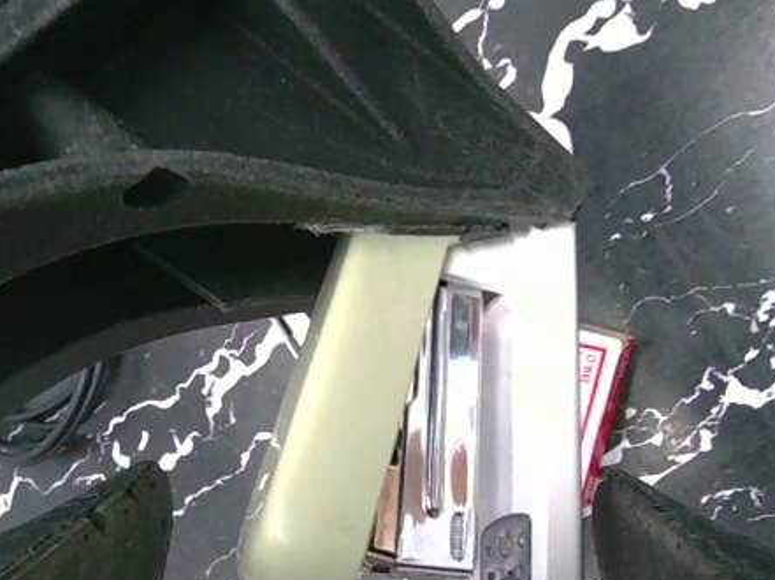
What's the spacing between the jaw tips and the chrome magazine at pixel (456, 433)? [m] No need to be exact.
0.02 metres
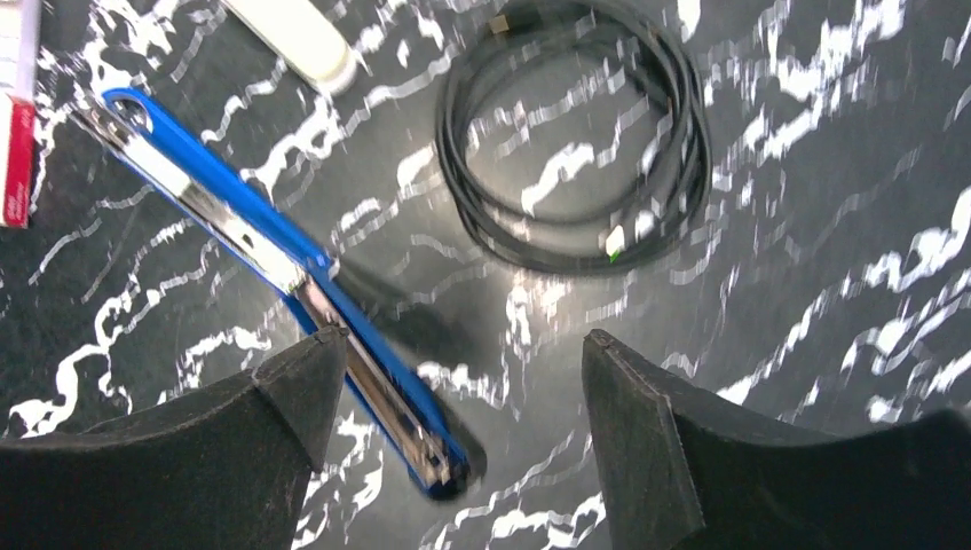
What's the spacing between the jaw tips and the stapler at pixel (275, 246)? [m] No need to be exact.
0.16 metres
